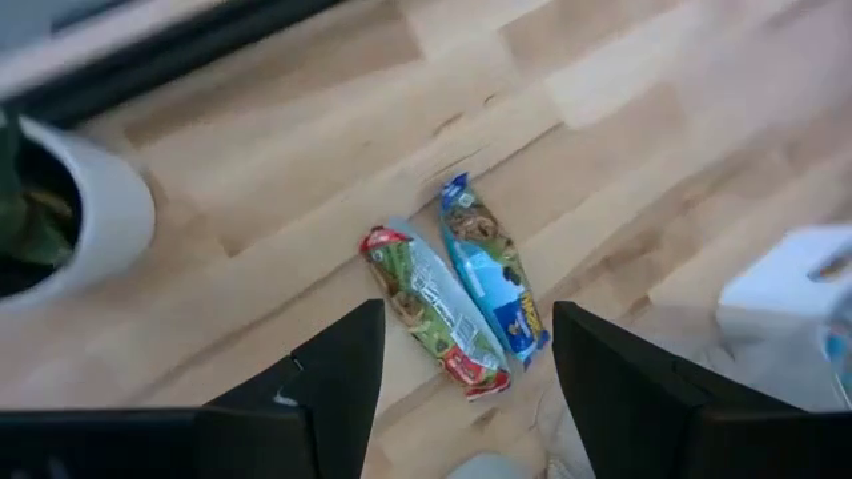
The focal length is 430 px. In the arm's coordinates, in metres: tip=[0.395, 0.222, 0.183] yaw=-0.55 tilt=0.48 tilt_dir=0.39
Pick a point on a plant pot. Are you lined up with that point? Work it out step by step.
Plant pot: at (113, 201)
Going straight down, the gripper lands at: (369, 283)
Offset right in the picture ≈ -0.119 m
Offset up in the picture ≈ 0.040 m
Picture right, in the arm's axes = (cos(yaw), sin(yaw)) = (cos(-0.55), sin(-0.55)) = (0.853, -0.523)
Picture up, in the arm's axes = (-sin(yaw), cos(yaw)) = (0.523, 0.853)
Move = offset right × picture right + offset up × picture up = -0.119 × (0.853, -0.523) + 0.040 × (0.523, 0.853) = (-0.081, 0.096) m
Goal = tip + move = (0.395, 0.222) + (-0.081, 0.096) = (0.314, 0.318) m
Distance to move = √((-0.081)² + 0.096²) = 0.126 m
Lined up (within 0.02 m)? 0.126 ≥ 0.02, so no
